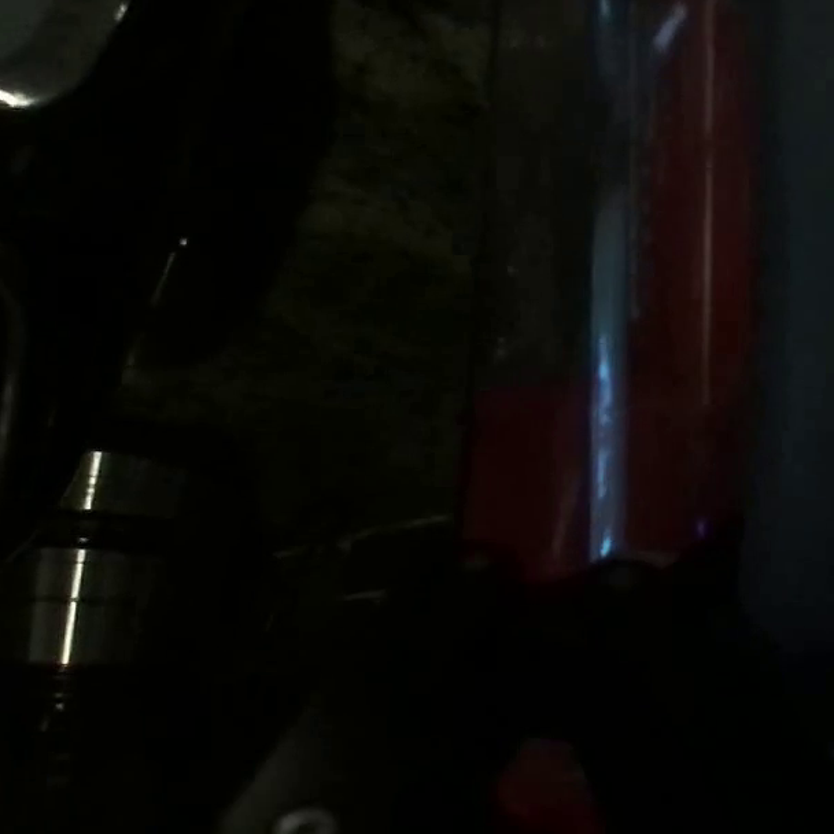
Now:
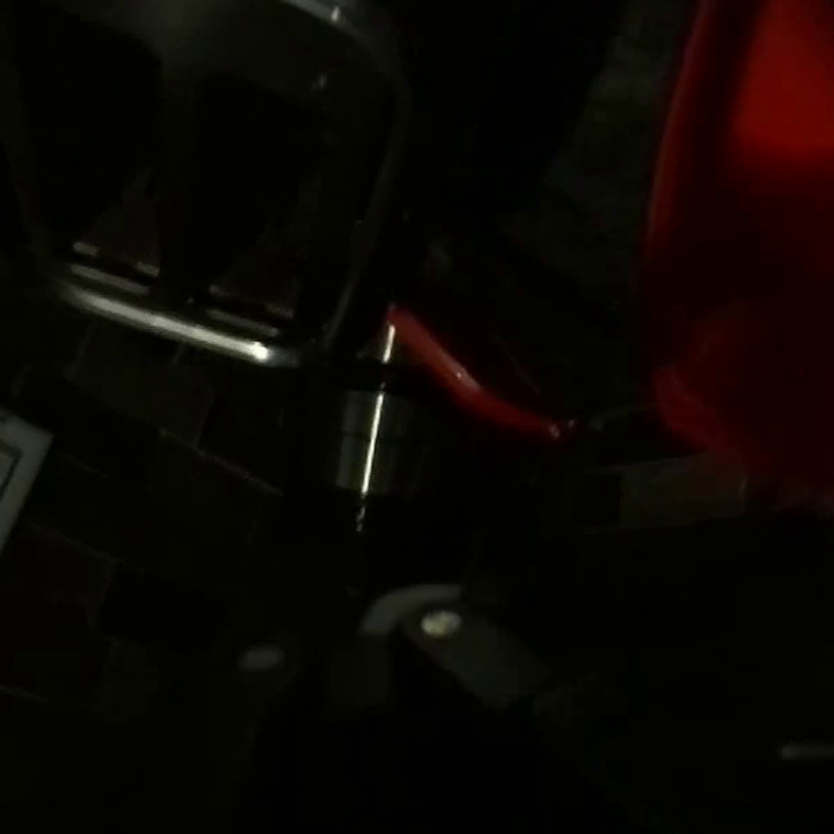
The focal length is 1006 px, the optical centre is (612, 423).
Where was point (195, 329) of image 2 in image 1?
out of view
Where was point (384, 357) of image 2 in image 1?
[84, 506]
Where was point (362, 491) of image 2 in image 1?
[62, 663]
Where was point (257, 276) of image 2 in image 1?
out of view
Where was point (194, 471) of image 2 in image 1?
out of view
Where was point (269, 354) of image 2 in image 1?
out of view
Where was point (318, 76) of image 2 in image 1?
out of view
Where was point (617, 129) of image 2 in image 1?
[336, 260]
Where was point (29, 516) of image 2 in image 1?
out of view
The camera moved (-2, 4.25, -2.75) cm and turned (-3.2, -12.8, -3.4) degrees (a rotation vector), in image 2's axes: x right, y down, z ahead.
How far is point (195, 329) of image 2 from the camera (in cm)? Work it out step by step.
Match in image 1: out of view, so can't triangulate
Depth ≈ 39.3 cm
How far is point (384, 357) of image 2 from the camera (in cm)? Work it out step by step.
Match in image 1: (84, 506)
Lens distortion: small
Without the rotation = (84, 506) rotated by (3.2, 12.8, 3.4) degrees = (343, 422)
Parallax in y = 422 − 357 = 65 px
Pixels from centre = 422 − 423 = -1 px
Depth = (focal length × move down − pixels from centre × move ahead) / parallax = (1006 × 4.25 − (-1) × (-2.75)) / 65 = (4275.5 − 2.75) / 65 = 4272.75 / 65 = 65.7 cm
